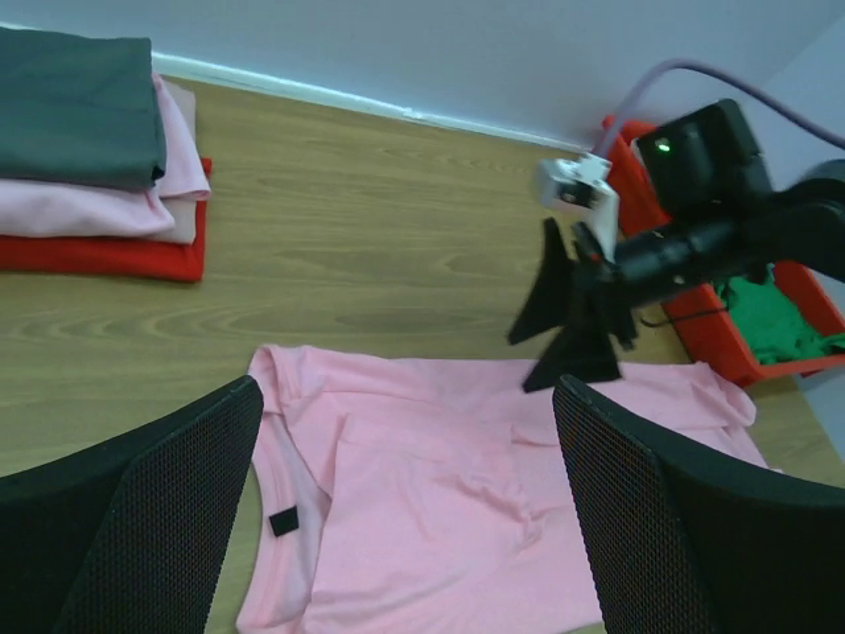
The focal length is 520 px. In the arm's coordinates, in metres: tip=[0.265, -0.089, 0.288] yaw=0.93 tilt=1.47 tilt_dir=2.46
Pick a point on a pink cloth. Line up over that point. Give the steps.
Pink cloth: pixel (420, 472)
Going straight down, the gripper lands at: (257, 550)
Offset right in the image ≈ 0.124 m
Offset up in the image ≈ 0.073 m
Image right, in the arm's axes = (cos(yaw), sin(yaw)) = (cos(0.93), sin(0.93)) = (0.598, 0.802)
Image up, in the arm's axes = (-sin(yaw), cos(yaw)) = (-0.802, 0.598)
Move = offset right × image right + offset up × image up = 0.124 × (0.598, 0.802) + 0.073 × (-0.802, 0.598) = (0.016, 0.143) m
Goal = tip + move = (0.265, -0.089) + (0.016, 0.143) = (0.281, 0.054) m
Distance to move = √(0.016² + 0.143²) = 0.144 m
Already lined up (within 0.02 m)? 0.144 ≥ 0.02, so no
